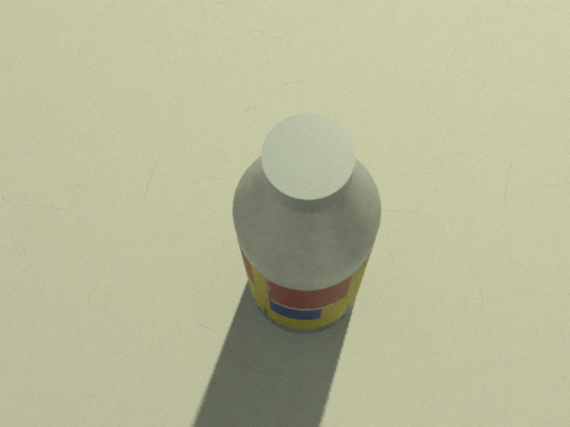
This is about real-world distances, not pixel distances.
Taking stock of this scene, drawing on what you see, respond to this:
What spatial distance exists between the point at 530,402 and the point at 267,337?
13.4cm

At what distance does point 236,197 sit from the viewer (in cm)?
27.6

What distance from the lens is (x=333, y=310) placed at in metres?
0.331

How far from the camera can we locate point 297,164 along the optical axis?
0.230 metres

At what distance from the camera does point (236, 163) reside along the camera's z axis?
1.332 ft

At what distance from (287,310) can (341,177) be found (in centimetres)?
11.2

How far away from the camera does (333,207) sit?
245 mm

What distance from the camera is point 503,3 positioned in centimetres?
43.8

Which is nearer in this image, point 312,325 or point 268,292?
point 268,292

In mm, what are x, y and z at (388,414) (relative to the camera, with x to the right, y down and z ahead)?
(51, 99, 360)

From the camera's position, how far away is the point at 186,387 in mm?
366

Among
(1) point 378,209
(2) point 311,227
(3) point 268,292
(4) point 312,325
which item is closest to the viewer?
(2) point 311,227

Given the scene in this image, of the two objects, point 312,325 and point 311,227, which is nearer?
point 311,227

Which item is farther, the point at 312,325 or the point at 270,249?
the point at 312,325

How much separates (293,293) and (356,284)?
0.129 ft

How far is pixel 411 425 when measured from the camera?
357mm

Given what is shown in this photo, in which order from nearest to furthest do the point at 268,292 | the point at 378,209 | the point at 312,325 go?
the point at 378,209
the point at 268,292
the point at 312,325

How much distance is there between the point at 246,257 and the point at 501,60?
0.225m

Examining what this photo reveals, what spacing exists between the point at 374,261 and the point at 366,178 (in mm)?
123

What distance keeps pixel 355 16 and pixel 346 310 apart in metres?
0.183

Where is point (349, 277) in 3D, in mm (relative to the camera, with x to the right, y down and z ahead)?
(25, 25, 284)

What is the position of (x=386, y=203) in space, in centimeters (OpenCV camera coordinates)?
(5.5, -0.6, 39.6)

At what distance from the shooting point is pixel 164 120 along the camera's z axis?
1.363 feet
